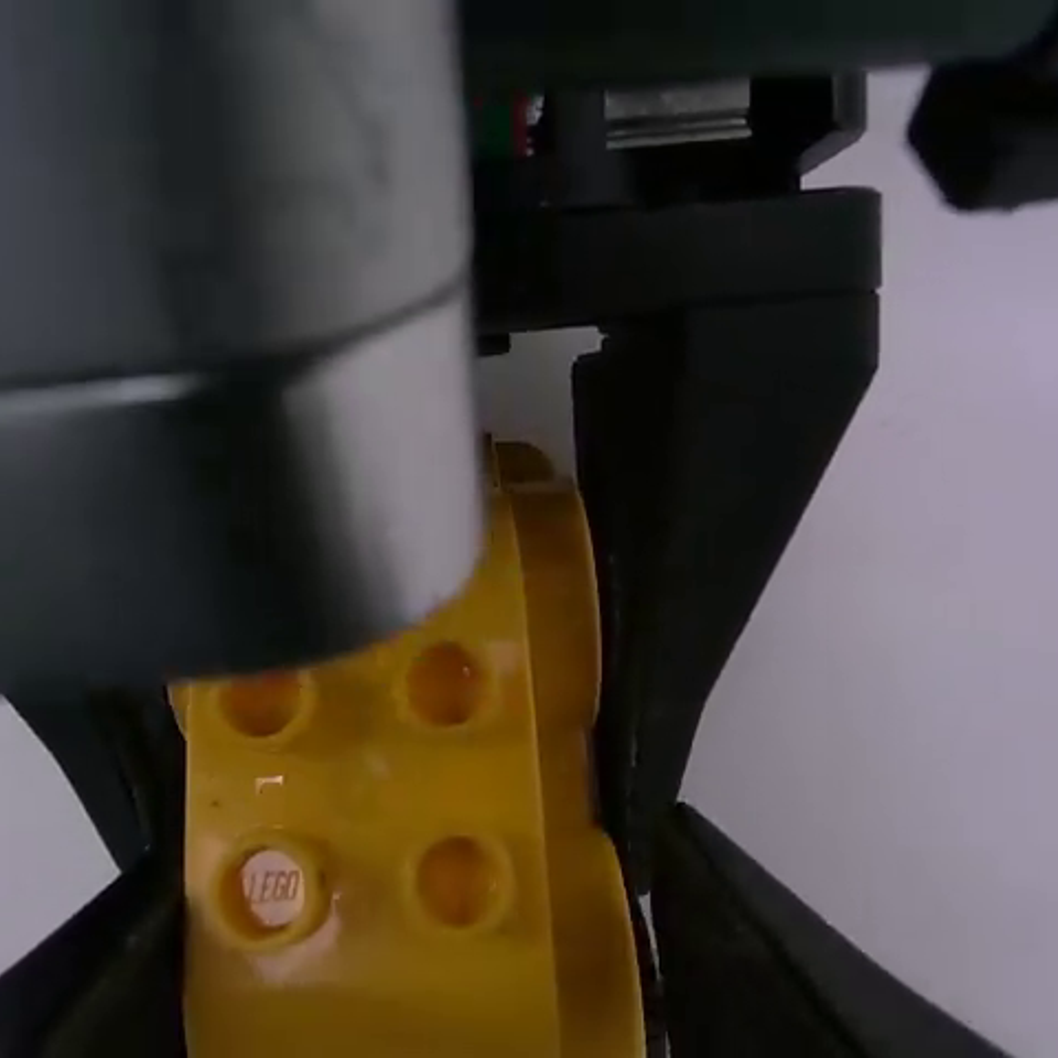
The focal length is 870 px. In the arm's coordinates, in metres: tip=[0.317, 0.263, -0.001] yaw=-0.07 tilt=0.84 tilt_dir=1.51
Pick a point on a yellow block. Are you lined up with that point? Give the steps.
Yellow block: pixel (362, 772)
Going straight down, the gripper lands at: (447, 856)
Offset right in the picture ≈ -0.008 m
Offset up in the picture ≈ 0.007 m
Picture right, in the arm's axes = (cos(yaw), sin(yaw)) = (cos(-0.07), sin(-0.07)) = (0.998, -0.070)
Picture up, in the arm's axes = (-sin(yaw), cos(yaw)) = (0.070, 0.998)
Move = offset right · picture right + offset up · picture up = -0.008 · (0.998, -0.070) + 0.007 · (0.070, 0.998) = (-0.007, 0.008) m
Target = tip + move = (0.317, 0.263) + (-0.007, 0.008) = (0.310, 0.271) m
Distance to move = √((-0.007)² + 0.008²) = 0.011 m
Lined up (within 0.02 m)? 0.011 < 0.02, so yes
